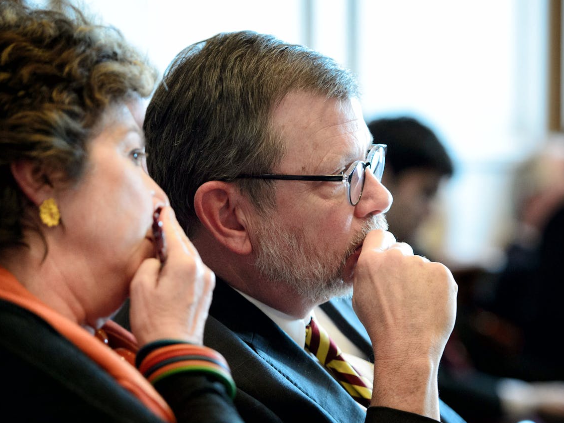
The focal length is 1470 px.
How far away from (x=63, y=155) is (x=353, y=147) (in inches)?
44.3

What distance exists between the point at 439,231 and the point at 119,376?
836cm

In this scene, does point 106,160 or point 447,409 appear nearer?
point 106,160

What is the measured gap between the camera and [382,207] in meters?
3.00

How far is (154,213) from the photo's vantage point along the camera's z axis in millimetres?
2323

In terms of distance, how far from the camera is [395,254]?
283cm

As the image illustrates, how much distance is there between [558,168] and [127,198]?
7.87m

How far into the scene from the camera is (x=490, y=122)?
37.8ft

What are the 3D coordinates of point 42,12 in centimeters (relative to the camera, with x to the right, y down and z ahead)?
(-36, -30, 220)

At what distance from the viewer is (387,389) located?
8.38 feet

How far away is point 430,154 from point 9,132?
3.58 metres

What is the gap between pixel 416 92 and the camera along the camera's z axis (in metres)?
10.4

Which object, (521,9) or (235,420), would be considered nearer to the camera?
(235,420)

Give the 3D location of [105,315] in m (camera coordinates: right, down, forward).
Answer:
(-0.27, 0.16, 2.23)

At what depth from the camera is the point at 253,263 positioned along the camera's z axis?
2988 mm

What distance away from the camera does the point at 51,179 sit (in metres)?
2.01

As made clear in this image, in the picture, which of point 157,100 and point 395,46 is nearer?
point 157,100

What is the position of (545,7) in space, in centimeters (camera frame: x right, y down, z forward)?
(218, -169, 1213)

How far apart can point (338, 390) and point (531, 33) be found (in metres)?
9.60

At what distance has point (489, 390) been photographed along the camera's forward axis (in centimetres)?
569

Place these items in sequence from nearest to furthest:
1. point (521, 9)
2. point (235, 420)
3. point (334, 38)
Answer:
1. point (235, 420)
2. point (334, 38)
3. point (521, 9)

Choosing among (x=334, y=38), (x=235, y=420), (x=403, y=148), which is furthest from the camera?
(x=334, y=38)

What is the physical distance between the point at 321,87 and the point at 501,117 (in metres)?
8.95
